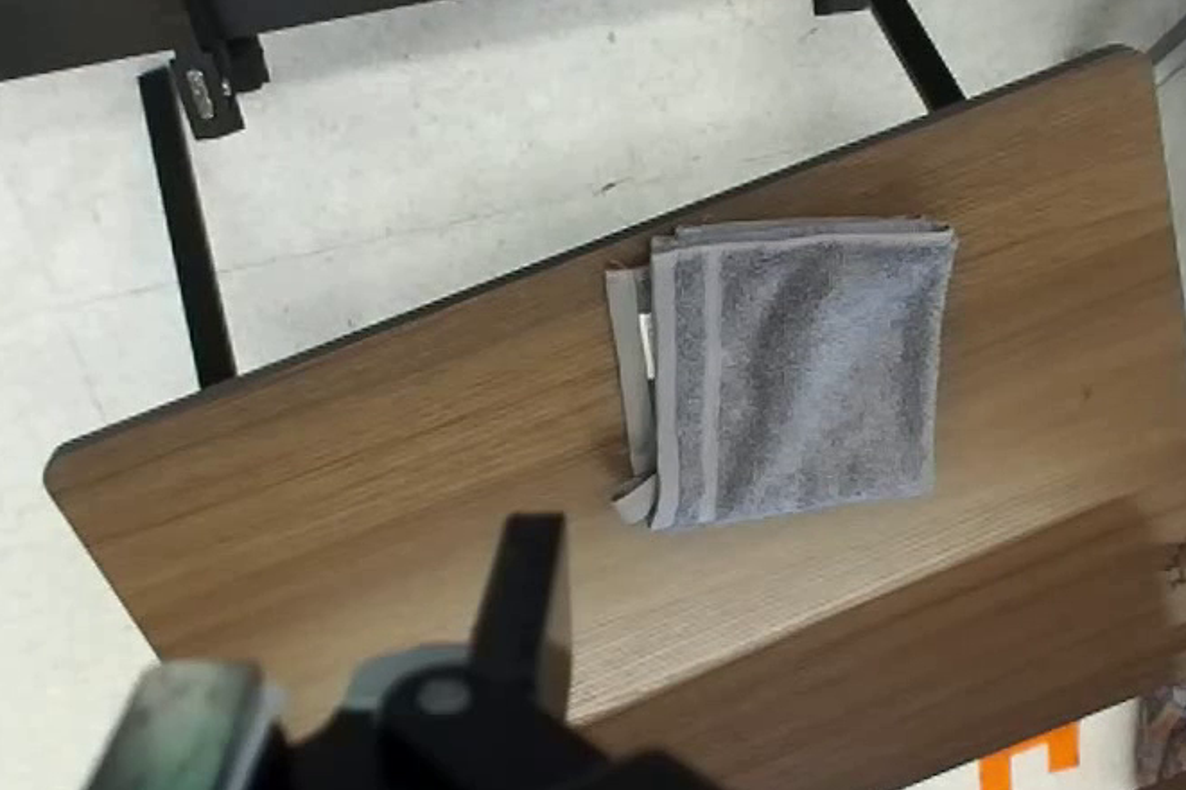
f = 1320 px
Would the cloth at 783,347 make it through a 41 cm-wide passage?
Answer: yes
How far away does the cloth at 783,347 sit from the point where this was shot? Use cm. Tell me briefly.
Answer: 75.4 cm, roughly.
